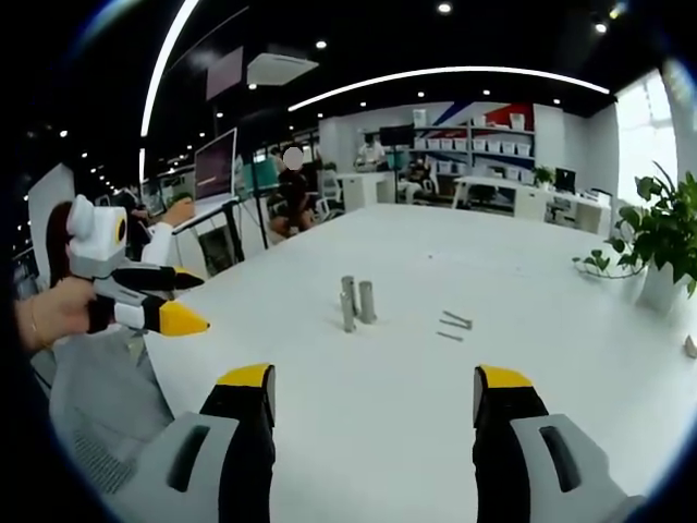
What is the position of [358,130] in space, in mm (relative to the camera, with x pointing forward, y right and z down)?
(5151, -86, -3455)

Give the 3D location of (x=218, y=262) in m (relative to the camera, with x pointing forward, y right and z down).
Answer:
(2.205, -1.588, -0.050)

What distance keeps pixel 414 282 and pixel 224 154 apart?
0.736m

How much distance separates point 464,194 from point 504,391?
3.830 metres

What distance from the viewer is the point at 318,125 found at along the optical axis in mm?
5223

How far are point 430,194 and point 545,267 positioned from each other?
441.2cm

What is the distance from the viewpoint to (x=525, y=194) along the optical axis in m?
2.237

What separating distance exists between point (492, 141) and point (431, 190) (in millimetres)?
1908

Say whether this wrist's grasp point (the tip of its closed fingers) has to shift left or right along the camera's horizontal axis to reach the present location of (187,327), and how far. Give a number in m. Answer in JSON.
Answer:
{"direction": "left", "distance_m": 0.158}

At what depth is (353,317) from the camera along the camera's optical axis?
343mm

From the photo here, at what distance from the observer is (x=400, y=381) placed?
246mm

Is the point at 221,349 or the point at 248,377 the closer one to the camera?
the point at 248,377

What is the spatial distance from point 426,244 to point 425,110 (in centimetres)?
553.7

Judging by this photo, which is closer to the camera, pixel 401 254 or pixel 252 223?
pixel 401 254

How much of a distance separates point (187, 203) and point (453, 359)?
0.741 meters

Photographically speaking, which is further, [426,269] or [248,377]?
[426,269]

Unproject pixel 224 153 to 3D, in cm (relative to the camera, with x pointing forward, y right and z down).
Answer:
(62.7, -47.5, -39.2)

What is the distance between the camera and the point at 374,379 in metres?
0.253

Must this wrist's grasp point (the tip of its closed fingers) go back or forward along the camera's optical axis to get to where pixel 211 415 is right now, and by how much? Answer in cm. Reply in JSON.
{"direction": "back", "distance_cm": 4.9}

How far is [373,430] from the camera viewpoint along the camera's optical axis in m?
0.191

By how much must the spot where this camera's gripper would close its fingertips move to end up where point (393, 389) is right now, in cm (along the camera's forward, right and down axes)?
(11.2, 3.2, 7.9)

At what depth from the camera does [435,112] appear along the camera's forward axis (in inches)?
176.29

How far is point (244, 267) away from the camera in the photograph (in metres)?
0.581

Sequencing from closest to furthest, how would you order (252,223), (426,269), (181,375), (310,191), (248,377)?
(248,377) < (181,375) < (426,269) < (252,223) < (310,191)

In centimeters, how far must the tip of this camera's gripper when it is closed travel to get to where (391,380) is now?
14.7

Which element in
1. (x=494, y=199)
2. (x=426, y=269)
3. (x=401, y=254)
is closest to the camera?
(x=426, y=269)

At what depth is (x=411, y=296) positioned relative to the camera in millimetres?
408
